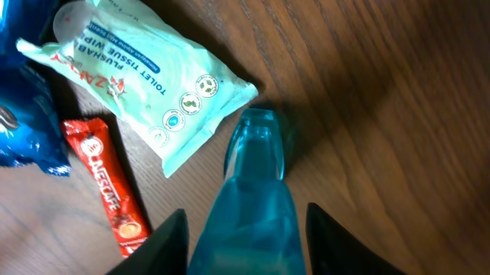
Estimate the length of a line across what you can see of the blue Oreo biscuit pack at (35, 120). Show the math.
True size ≈ 6.7 cm
Opposite edges: (35, 72), (35, 163)
Apparent size = 163 − 72 = 91 px
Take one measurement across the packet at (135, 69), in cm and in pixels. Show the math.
True size ≈ 6.4 cm
Opposite edges: (105, 105), (171, 28)
Apparent size = √((171 − 105)² + (105 − 28)²) = 101 px
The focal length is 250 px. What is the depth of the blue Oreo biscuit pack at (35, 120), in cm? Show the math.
Distance from the camera = focal length × true size / apparent size = 250 × 6.7 / 91 = 18.4 cm
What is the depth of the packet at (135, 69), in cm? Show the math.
Distance from the camera = focal length × true size / apparent size = 250 × 6.4 / 101 = 15.8 cm
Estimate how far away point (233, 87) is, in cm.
16.2
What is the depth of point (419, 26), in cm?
15.9
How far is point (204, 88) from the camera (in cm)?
15.8
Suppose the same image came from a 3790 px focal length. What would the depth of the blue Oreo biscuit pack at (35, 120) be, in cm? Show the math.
Distance from the camera = focal length × true size / apparent size = 3790 × 6.7 / 91 = 279.0 cm
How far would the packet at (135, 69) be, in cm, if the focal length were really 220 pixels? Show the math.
Distance from the camera = focal length × true size / apparent size = 220 × 6.4 / 101 = 13.9 cm
